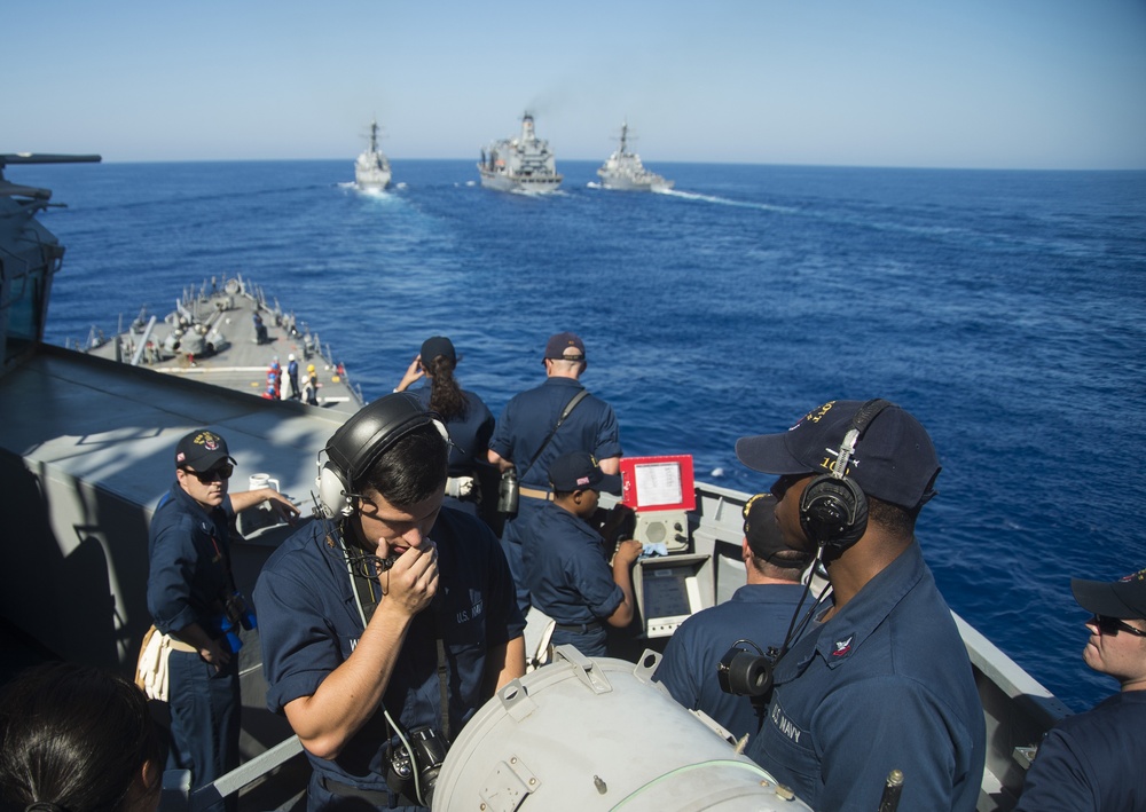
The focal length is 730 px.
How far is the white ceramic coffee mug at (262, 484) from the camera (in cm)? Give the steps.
Endpoints: (264, 472), (264, 510)
Actual size ≈ 24.2 cm
Apparent size = 510 - 472 = 38 px
Distance = focal length · actual size / apparent size = 730 · 24.2 / 38 = 464.9 cm
